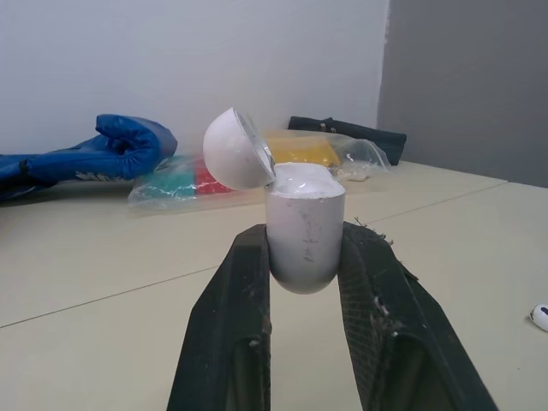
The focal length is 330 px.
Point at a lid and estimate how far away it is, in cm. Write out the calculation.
Location: (238, 160)
Edge pixels: (218, 117), (252, 187)
Span in the image = √((252 - 218)² + (187 - 117)²) = 78 px
Physical span ≈ 1.9 cm
Depth = focal length · physical span / span in the image = 330 · 1.9 / 78 = 8.0 cm
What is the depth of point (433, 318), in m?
0.06
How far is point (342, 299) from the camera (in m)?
0.08
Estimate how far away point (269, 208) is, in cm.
8.3
